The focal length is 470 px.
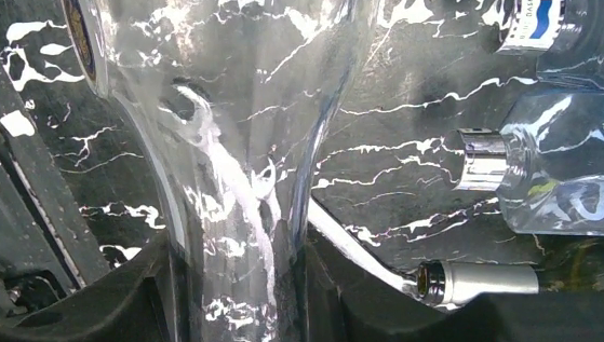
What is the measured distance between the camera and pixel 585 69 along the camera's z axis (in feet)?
0.713

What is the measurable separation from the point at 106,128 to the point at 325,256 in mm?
229

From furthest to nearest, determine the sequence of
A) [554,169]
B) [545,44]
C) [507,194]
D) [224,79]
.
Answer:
[507,194] → [554,169] → [545,44] → [224,79]

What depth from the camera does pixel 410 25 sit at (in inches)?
10.57

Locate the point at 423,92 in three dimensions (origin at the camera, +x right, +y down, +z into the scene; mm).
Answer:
(71, -47, 291)

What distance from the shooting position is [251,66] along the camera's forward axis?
0.102 m

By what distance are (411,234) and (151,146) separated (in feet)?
0.902

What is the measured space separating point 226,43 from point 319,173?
223 millimetres

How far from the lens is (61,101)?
27.8cm

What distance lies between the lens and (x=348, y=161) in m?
0.315

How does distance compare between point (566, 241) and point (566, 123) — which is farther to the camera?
point (566, 241)

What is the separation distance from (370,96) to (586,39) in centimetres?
11.2

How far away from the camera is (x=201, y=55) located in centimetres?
10.0

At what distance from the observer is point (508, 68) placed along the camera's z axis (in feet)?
0.942

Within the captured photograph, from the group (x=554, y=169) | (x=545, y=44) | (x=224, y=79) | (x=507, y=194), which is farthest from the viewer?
(x=507, y=194)

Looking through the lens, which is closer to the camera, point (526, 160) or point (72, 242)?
point (526, 160)

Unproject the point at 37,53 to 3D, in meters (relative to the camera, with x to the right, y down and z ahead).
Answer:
(-0.157, -0.070, 0.260)

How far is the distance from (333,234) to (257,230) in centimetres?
23.8

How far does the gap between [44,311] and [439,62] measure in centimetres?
25.6

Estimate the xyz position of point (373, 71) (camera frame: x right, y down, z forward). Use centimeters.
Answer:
(4.1, -5.8, 28.2)

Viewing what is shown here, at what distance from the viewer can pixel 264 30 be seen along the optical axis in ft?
0.330

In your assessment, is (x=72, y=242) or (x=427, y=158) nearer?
(x=427, y=158)

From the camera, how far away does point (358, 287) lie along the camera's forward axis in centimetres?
9.1
